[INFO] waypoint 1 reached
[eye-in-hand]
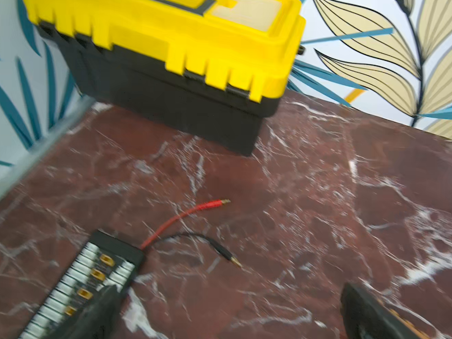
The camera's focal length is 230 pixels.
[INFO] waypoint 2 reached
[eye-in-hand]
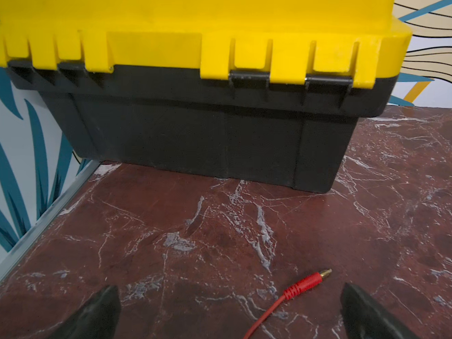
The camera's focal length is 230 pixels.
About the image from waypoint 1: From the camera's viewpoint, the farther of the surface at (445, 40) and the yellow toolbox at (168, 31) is the surface at (445, 40).
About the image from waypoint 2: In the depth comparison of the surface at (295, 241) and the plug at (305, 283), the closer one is the plug at (305, 283).
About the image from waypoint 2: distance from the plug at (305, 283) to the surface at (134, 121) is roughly 215 mm
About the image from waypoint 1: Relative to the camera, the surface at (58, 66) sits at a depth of 396 mm.
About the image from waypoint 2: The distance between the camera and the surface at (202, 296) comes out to 187 mm.
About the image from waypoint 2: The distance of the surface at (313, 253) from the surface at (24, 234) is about 341 mm.
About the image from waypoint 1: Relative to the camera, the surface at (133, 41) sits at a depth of 272 mm.
